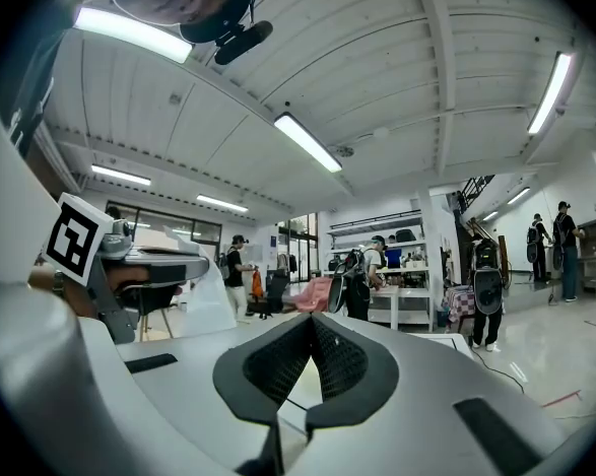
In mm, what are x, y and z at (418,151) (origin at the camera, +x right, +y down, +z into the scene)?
(1917, -1409, 1855)

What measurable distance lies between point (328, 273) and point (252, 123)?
9.148 ft

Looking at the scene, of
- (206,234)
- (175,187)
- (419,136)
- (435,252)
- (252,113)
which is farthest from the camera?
(206,234)

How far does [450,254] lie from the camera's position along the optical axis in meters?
3.20

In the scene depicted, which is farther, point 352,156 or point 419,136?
point 352,156

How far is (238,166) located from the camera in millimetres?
2541

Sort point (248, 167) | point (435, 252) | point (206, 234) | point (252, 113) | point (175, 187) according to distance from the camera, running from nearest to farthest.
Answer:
point (252, 113) < point (435, 252) < point (248, 167) < point (175, 187) < point (206, 234)

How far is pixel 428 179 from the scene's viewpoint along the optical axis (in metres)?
2.23

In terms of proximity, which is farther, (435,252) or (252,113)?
(435,252)

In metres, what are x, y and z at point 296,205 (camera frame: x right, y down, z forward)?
(-0.032, -0.927, 4.321)

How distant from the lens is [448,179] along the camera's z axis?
198.8 centimetres

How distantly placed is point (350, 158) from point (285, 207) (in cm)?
240.9

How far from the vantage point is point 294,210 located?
434.9 cm

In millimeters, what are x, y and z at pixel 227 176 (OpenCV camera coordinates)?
(-1397, -1221, 2813)

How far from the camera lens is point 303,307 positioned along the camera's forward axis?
2490 millimetres

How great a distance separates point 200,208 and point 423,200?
18.690ft

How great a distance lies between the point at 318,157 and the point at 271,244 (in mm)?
4407

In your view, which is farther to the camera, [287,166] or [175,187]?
[175,187]

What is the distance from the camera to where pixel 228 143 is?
198.0 cm

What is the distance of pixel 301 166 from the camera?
8.456 feet

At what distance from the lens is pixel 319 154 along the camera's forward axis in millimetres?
1774

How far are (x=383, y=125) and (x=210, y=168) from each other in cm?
288.6

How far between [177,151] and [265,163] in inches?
59.42
